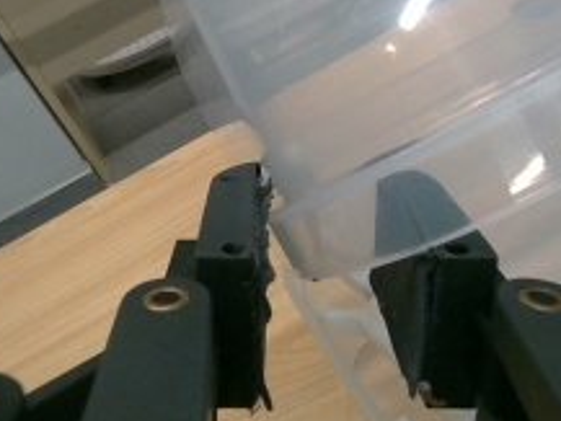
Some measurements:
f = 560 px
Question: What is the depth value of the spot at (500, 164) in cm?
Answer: 8.5 cm.

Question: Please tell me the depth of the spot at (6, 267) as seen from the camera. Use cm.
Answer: 45.5 cm.

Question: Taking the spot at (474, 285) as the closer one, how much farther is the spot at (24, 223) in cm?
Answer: 137.7 cm.

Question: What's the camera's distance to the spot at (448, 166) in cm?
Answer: 8.4 cm.

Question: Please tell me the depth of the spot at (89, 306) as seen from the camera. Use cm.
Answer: 39.8 cm.

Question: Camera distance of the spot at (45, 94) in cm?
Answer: 133.3 cm.

